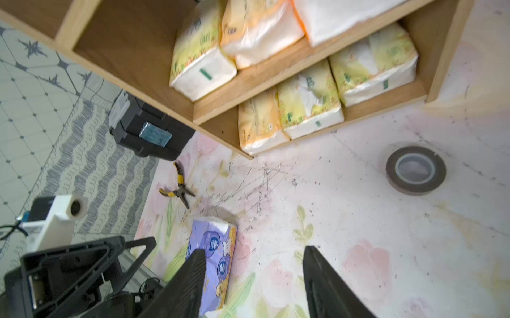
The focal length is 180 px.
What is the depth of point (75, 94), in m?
0.519
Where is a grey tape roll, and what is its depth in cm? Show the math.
Position in the image: (415, 166)
Edges: (416, 146), (416, 195)
Size in the image = 195 - 146 = 49 px
Physical size: about 5.9 cm
Distance from the camera = focal length * physical size / size in the image = 180 * 5.9 / 49 = 21.7 cm
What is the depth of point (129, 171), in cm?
62.9
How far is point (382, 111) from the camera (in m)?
0.273
